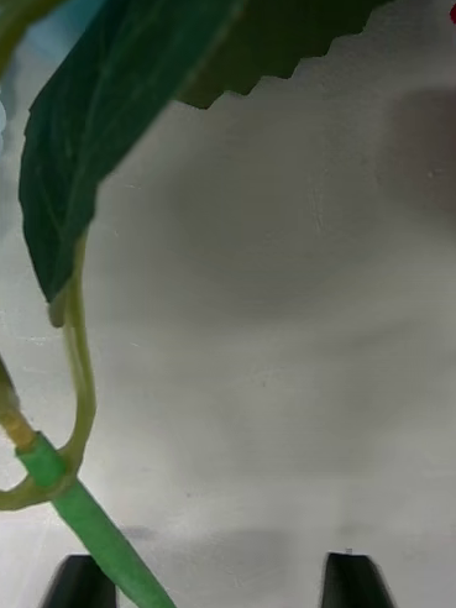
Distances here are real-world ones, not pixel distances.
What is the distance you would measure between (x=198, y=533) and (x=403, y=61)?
0.352 ft

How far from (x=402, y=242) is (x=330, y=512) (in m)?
0.065

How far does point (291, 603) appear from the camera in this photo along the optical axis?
121 mm

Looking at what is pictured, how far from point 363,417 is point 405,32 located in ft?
0.242

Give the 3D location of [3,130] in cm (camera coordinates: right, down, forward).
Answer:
(-3.9, -3.0, 8.3)

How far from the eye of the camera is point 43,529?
0.364ft

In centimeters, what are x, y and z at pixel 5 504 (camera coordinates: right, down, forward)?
(-5.0, 4.6, 10.6)

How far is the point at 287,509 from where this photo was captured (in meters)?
0.112

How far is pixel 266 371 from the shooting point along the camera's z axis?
0.332 feet

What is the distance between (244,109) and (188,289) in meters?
0.034

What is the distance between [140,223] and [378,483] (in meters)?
0.079

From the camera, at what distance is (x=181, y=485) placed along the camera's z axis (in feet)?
0.357

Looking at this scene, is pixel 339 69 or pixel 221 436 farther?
pixel 221 436

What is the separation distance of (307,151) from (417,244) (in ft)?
0.092

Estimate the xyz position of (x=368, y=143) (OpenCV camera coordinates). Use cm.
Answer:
(2.5, -2.9, 8.9)

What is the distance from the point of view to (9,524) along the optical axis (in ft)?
0.361

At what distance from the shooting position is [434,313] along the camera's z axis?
0.324ft

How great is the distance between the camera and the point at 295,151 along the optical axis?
89mm

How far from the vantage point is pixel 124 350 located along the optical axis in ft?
0.323
